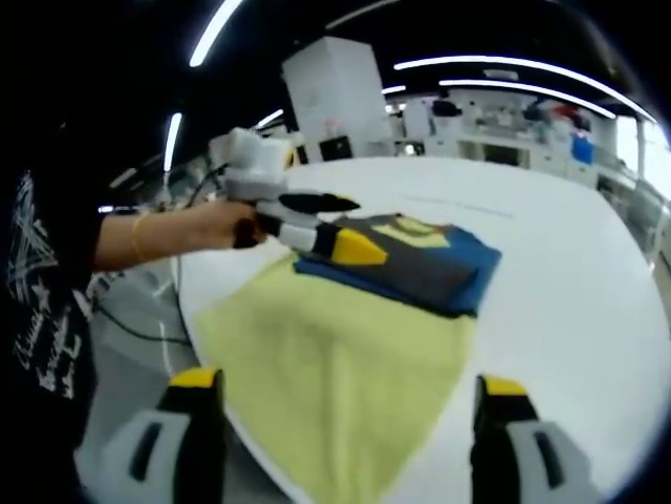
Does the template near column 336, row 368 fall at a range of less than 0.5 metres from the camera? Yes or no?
Yes

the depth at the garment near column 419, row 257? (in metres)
It's roughly 0.314 metres from the lens.

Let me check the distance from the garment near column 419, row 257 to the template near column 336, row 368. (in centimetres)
Close to 19.8 centimetres.

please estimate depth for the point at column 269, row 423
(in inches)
6.8 inches from the camera.

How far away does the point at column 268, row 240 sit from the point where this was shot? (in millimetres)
Approximately 501 millimetres.

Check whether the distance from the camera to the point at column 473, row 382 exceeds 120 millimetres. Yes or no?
Yes

